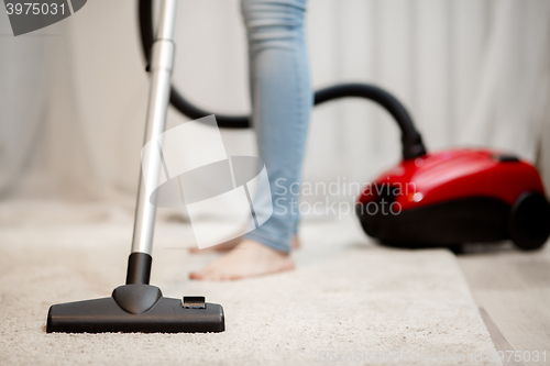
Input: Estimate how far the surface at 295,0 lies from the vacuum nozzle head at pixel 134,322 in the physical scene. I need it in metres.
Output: 0.72
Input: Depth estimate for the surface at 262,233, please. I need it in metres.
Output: 1.50
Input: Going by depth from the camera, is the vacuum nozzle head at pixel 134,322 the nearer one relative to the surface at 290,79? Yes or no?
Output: yes
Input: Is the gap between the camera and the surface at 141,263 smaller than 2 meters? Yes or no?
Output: yes
